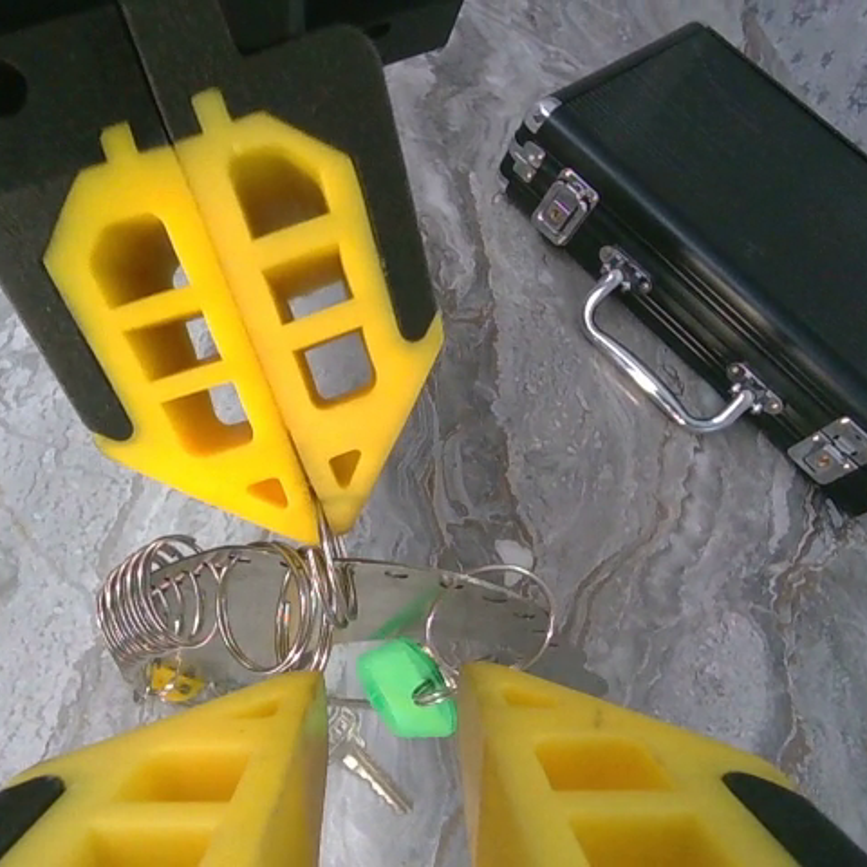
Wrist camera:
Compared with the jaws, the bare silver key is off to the left.
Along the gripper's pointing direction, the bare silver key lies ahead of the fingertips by 11.9 centimetres.
